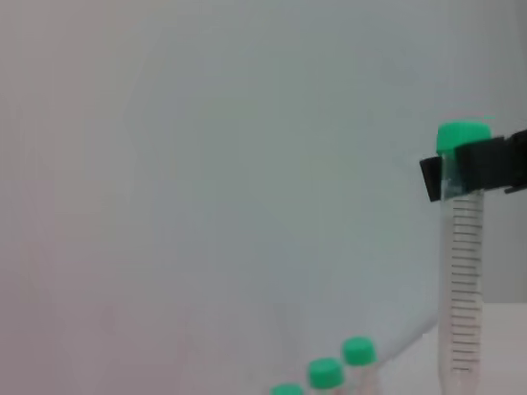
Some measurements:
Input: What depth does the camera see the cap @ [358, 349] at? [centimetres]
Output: approximately 36.3cm
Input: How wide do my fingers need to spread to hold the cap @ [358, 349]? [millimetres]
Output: approximately 20mm
